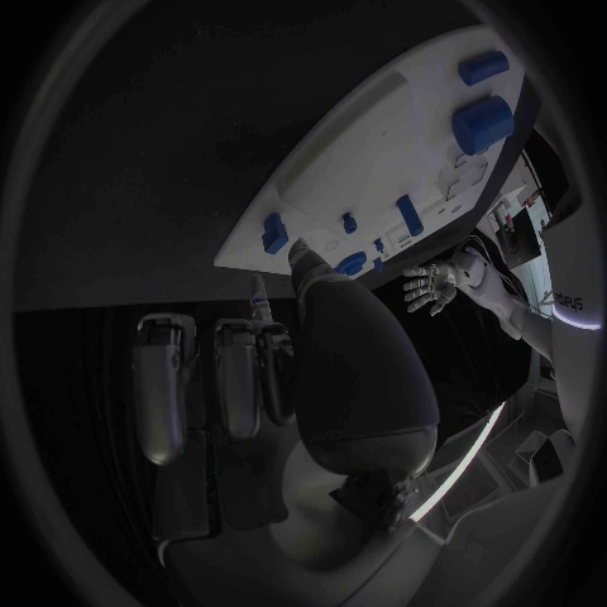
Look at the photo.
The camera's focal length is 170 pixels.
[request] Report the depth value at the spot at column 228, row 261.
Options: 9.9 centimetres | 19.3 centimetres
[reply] 19.3 centimetres
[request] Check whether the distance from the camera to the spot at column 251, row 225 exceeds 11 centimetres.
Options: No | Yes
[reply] Yes
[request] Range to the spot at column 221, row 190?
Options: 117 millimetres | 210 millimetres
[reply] 117 millimetres
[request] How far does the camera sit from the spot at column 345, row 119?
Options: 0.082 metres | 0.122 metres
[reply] 0.082 metres
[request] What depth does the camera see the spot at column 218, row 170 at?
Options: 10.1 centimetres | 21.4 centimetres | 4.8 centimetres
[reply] 10.1 centimetres
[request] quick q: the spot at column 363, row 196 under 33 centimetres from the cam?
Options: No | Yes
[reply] Yes
